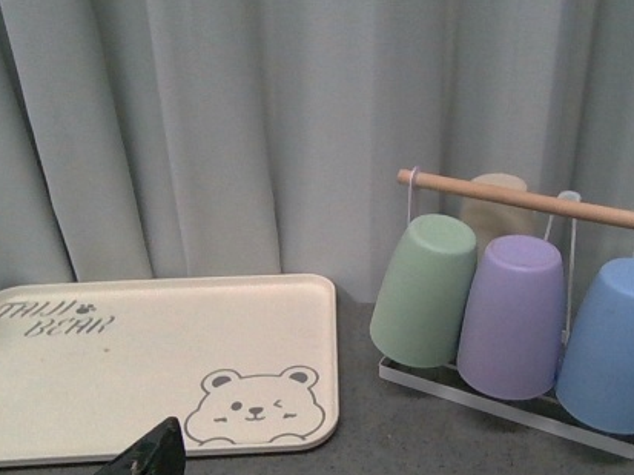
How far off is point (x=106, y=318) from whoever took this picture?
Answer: about 0.663 meters
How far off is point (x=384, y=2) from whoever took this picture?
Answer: about 0.537 meters
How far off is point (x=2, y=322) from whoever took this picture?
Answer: about 0.670 meters
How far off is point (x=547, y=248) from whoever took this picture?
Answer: about 0.421 meters
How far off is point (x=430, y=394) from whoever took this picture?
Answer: about 0.527 meters
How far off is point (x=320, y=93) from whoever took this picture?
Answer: about 0.592 meters
